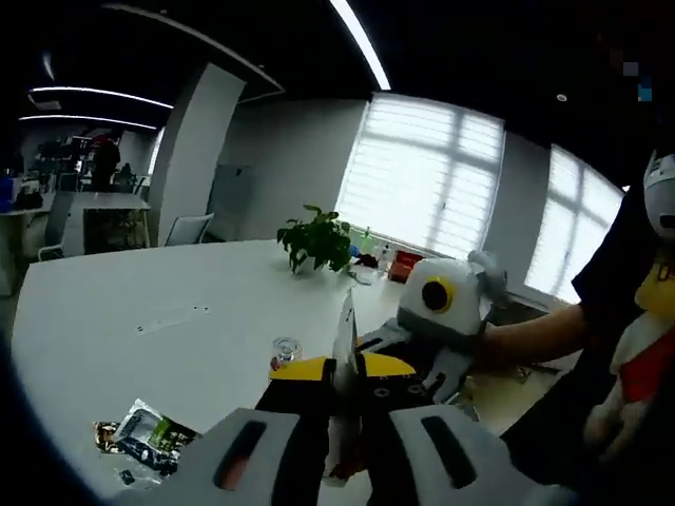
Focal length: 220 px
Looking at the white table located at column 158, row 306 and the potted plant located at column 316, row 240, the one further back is the potted plant.
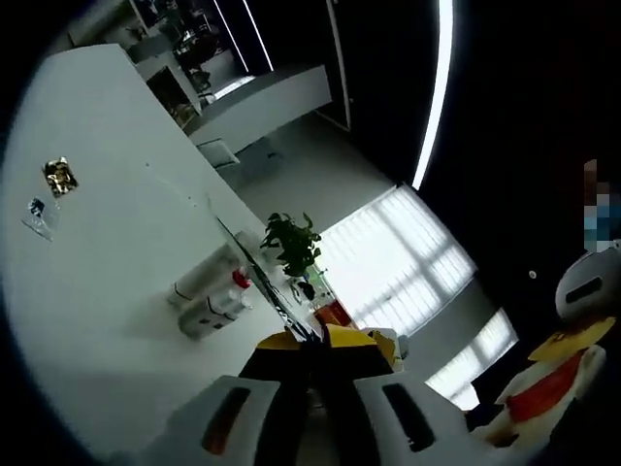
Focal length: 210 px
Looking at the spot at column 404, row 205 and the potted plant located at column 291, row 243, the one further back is the spot at column 404, row 205.
